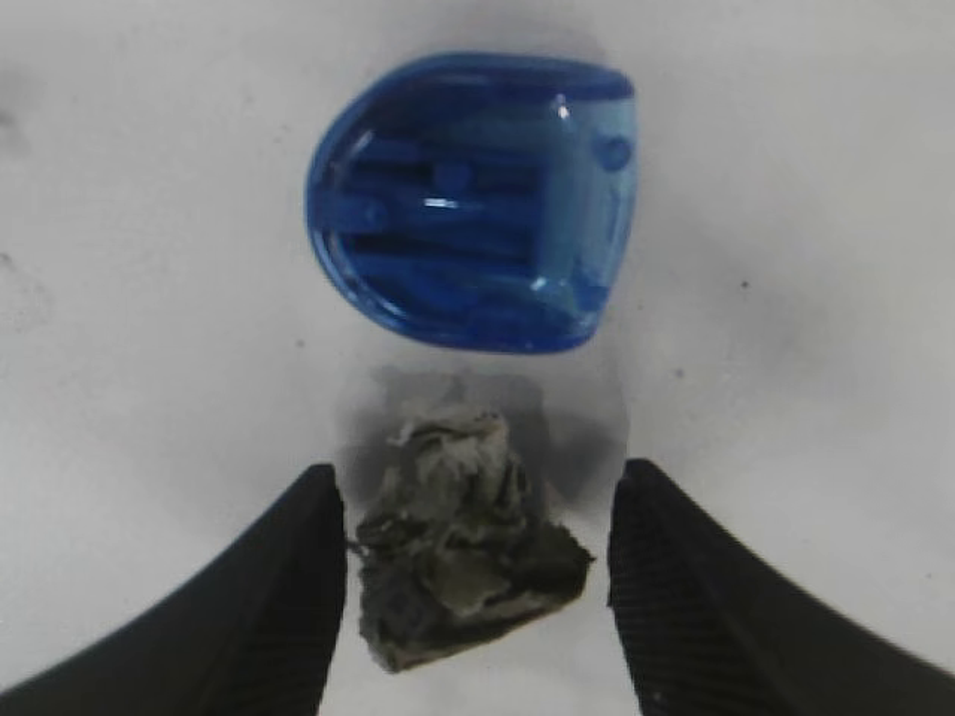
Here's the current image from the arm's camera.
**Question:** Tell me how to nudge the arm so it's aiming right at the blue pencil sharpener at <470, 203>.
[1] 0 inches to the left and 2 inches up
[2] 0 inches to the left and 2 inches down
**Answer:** [1]

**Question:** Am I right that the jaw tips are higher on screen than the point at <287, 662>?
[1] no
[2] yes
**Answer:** [2]

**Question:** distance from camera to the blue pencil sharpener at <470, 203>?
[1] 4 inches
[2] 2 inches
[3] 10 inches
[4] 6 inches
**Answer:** [1]

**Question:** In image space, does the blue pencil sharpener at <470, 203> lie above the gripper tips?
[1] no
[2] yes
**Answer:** [2]

